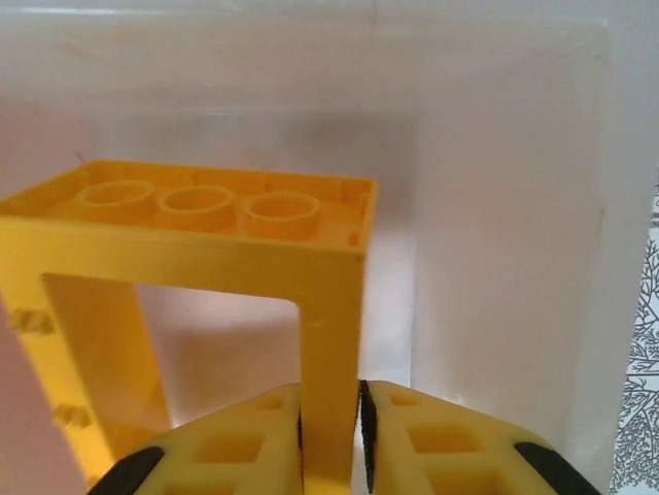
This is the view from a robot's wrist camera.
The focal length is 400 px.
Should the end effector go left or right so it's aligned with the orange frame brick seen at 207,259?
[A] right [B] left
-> B
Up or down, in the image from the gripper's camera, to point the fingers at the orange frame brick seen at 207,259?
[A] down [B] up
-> B
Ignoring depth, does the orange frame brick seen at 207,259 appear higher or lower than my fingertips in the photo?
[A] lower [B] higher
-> B
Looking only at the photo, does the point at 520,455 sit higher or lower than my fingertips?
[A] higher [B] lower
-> B
